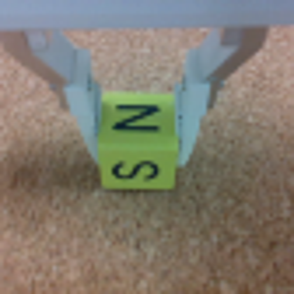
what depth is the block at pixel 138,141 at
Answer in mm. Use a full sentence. The block at pixel 138,141 lies at roughly 166mm from the camera.
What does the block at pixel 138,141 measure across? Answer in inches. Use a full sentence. Width-wise, the block at pixel 138,141 comes in at 1.4in.
